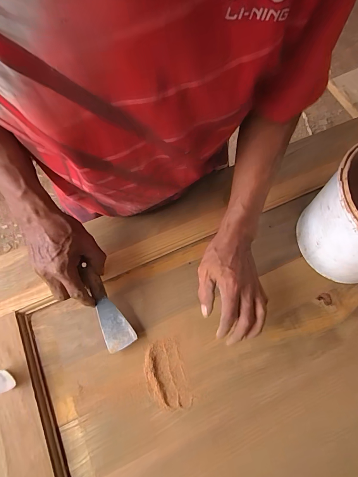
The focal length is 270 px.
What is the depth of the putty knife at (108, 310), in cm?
43.2
